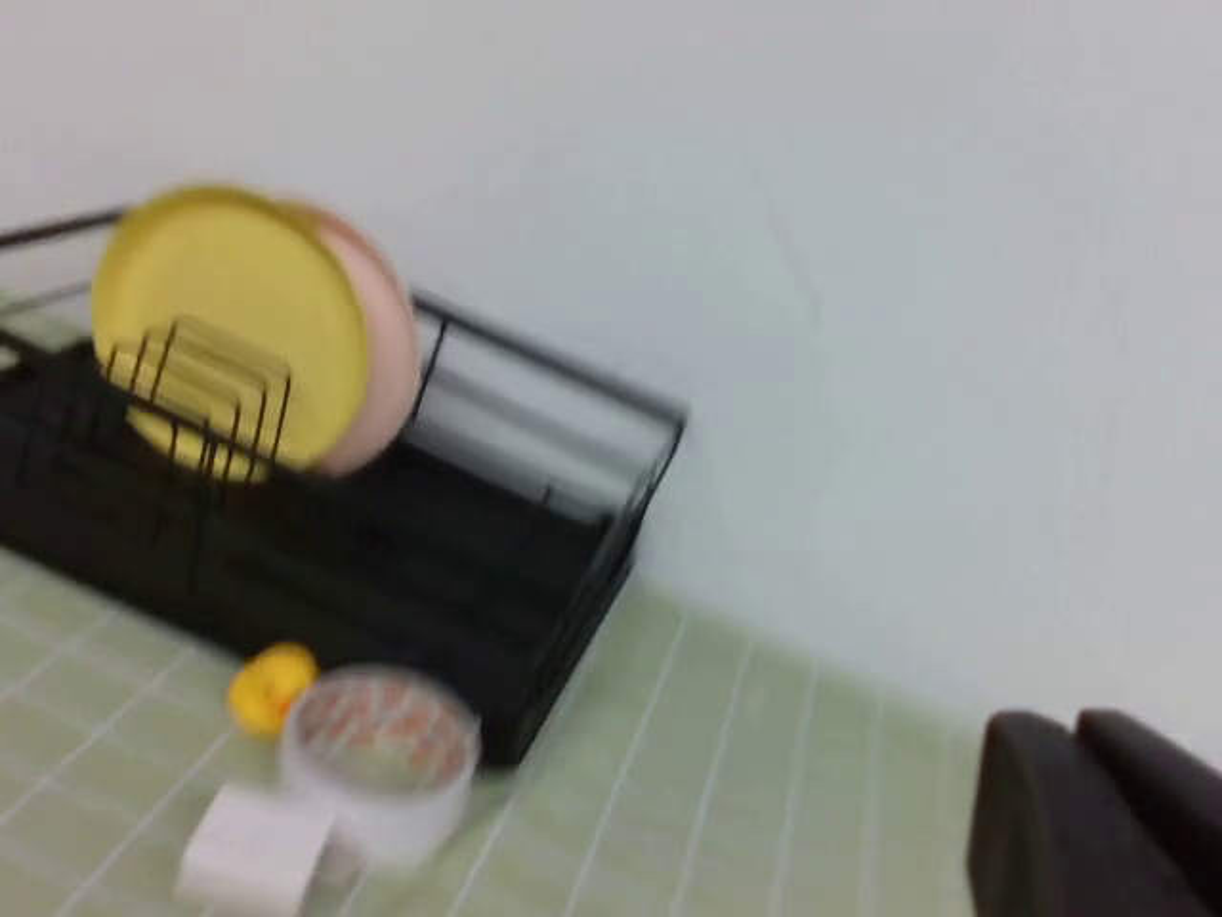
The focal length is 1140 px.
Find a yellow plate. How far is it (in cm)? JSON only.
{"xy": [214, 262], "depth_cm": 71.3}
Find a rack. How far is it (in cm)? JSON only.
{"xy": [468, 562], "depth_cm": 68.1}
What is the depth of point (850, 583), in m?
0.729
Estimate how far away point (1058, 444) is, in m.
0.653
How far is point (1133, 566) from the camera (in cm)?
66.5
